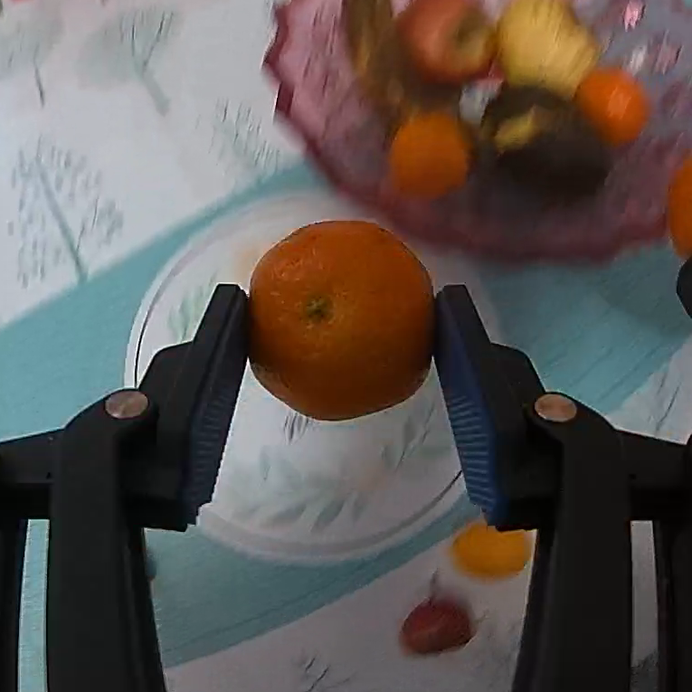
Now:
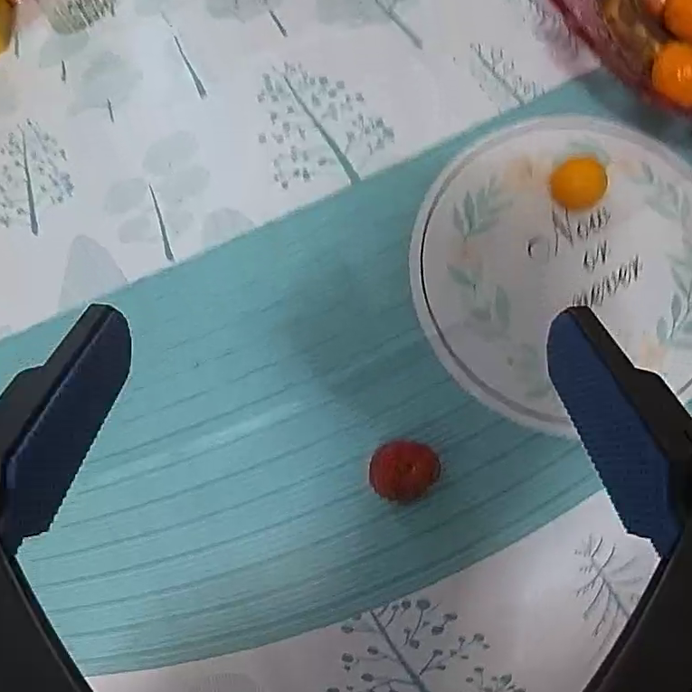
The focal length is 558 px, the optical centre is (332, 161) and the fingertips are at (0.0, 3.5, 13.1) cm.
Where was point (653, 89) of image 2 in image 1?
[386, 179]
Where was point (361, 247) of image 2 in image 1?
[82, 353]
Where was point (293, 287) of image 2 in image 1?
[25, 393]
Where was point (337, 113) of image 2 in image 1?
[76, 197]
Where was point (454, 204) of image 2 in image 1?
[171, 309]
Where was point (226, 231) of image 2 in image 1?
out of view
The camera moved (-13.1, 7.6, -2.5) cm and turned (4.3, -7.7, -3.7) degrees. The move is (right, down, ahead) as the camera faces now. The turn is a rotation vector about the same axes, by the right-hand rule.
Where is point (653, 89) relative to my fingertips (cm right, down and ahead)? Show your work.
Same point in image 1: (386, 179)
Lens distortion: too large to triangulate
Depth: about 27.0 cm
Right of the camera: about 17.8 cm
Down from the camera: about -4.0 cm
From the fingertips = (right, down, depth) - fingertips = (17.8, -4.0, 27.0) - (0.0, 3.5, 13.1) = (17.8, -7.5, 13.9) cm
Between the fingers? no
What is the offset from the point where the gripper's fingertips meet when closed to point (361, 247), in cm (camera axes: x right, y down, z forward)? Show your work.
Same point in image 1: (82, 353)
Lens distortion: too large to triangulate
Depth: about 32.5 cm
Right of the camera = (x - centre x) * depth / focal length = (361 - 332) * 32.5 / 558 = 1.7 cm
Down from the camera = (y - centre y) * depth / focal length = (247 - 161) * 32.5 / 558 = 5.0 cm
From the fingertips = (right, down, depth) - fingertips = (1.7, 5.0, 32.5) - (0.0, 3.5, 13.1) = (1.7, 1.5, 19.4) cm
Between the fingers? no
